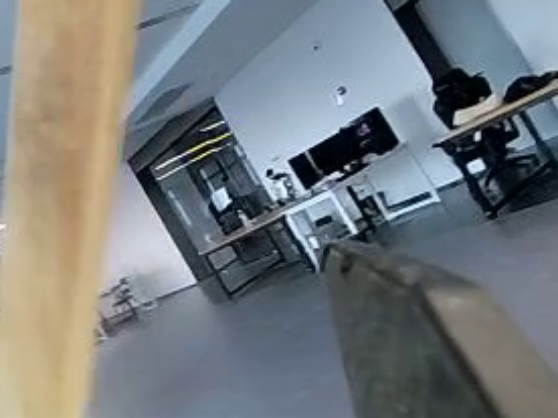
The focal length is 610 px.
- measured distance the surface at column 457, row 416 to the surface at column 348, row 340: 2.9 centimeters
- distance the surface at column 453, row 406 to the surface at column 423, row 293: 1.3 centimeters
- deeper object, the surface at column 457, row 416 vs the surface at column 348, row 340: the surface at column 348, row 340
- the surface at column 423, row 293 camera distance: 7.5 centimeters
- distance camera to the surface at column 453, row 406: 6.7 centimeters
